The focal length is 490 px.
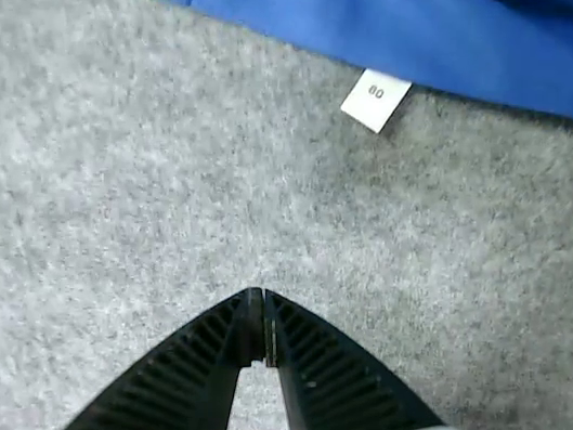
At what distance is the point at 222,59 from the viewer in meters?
0.15

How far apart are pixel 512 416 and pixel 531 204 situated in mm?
79

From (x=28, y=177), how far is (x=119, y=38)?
5.6 centimetres

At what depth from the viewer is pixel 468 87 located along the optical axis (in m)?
0.15

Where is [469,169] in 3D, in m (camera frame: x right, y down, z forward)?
(0.057, -0.014, 0.156)

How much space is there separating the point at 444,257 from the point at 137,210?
0.10m

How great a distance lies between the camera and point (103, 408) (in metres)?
0.09

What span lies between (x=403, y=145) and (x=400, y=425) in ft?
0.31

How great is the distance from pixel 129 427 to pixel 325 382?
3.6 cm

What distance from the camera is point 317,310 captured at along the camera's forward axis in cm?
17.0

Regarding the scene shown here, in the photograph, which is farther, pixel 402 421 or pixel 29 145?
pixel 29 145

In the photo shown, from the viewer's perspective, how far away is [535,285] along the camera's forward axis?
16.5 centimetres

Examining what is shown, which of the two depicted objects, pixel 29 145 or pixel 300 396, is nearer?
pixel 300 396

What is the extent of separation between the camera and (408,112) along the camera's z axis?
0.15 meters

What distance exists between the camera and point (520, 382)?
17.4 cm

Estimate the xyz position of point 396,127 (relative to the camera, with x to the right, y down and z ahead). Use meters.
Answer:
(0.034, -0.027, 0.153)

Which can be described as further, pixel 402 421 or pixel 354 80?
pixel 354 80

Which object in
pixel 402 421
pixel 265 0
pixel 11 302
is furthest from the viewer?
pixel 11 302

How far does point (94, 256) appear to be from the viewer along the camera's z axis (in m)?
0.17

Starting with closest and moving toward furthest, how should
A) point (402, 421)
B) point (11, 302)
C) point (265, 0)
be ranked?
point (402, 421)
point (265, 0)
point (11, 302)

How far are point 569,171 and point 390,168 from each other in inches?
2.16

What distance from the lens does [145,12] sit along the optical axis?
0.490 ft

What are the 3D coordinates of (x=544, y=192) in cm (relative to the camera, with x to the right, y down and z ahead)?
(8.1, -0.7, 15.7)
